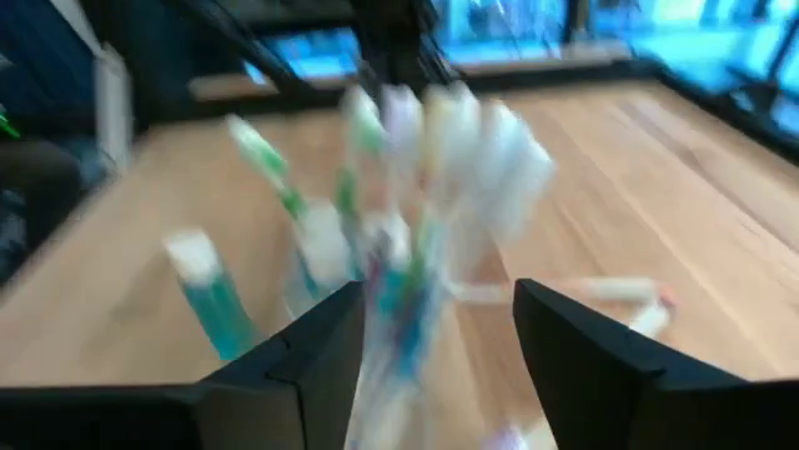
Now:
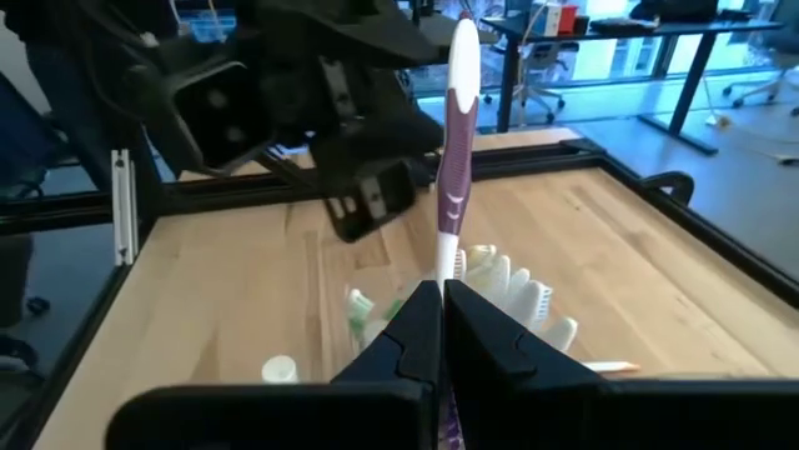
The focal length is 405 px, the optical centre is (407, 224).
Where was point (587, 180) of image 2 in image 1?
[643, 97]
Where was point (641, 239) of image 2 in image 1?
[701, 156]
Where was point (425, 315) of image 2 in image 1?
on the gripper
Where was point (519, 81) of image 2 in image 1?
[583, 24]
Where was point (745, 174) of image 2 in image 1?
out of view
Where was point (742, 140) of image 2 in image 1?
out of view
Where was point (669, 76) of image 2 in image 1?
[774, 18]
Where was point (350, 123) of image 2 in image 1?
out of view
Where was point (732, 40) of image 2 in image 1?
out of view
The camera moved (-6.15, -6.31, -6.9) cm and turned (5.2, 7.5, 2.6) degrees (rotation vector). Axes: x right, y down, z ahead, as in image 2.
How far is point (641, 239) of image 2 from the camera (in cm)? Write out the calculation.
Same point in image 1: (701, 156)
Lens distortion: small
Without the rotation = (701, 156) rotated by (-5.2, -7.5, -2.6) degrees = (622, 186)
Parallax in y = 186 - 239 = -53 px
Pixels from centre = 186 - 224 = -38 px
Depth = (focal length × move down - pixels from centre × move ahead) / parallax = (405 × (-6.31) - (-38) × (-6.9)) / (-53) = (-2555.55 - 262.2) / (-53) = -2817.75 / (-53) = 53.2 cm
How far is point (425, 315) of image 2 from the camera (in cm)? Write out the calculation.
Same point in image 1: it moves with the camera, so can't triangulate
Estimated depth ≈ 8.2 cm
